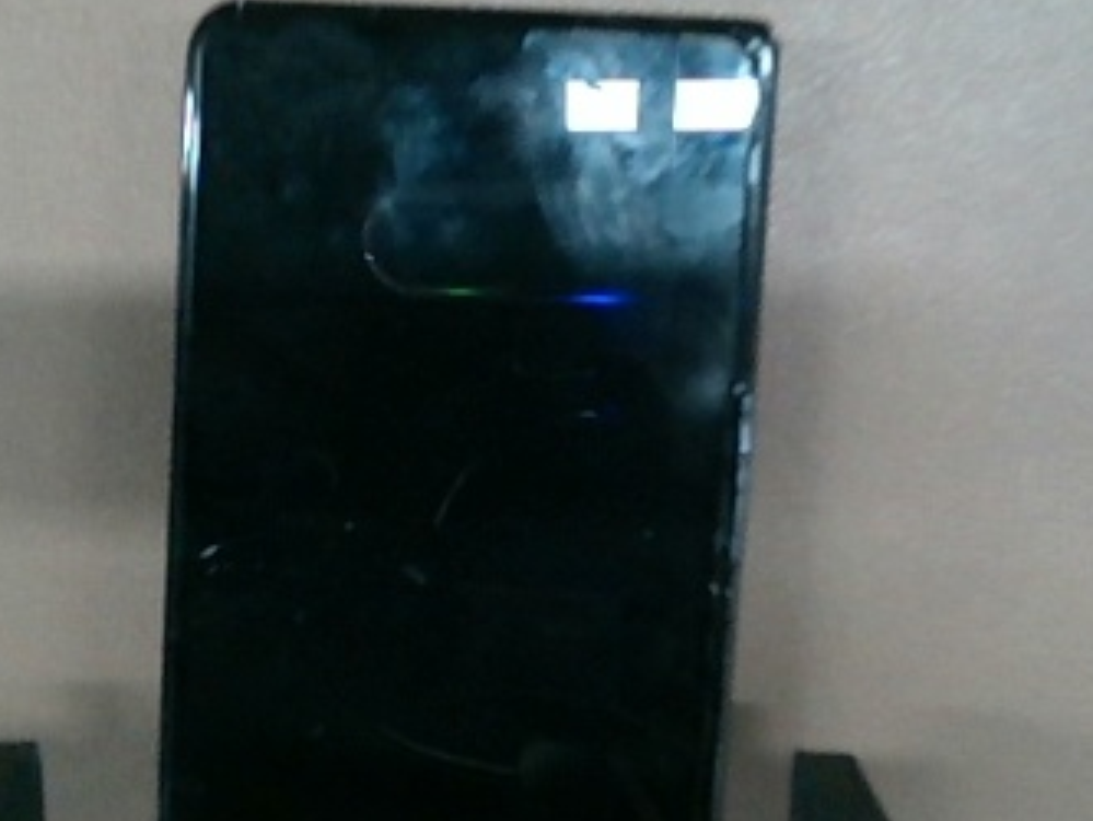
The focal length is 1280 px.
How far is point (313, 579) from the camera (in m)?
0.144
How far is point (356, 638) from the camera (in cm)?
14.4
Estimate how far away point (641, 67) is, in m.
0.136
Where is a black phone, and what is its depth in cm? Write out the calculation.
Pixel: (477, 228)
Endpoints: (168, 546), (732, 569)
Apparent size = √((732 − 168)² + (569 − 546)²) = 564 px
Actual size ≈ 6.4 cm
Depth = focal length × actual size / apparent size = 1280 × 6.4 / 564 = 14.5 cm
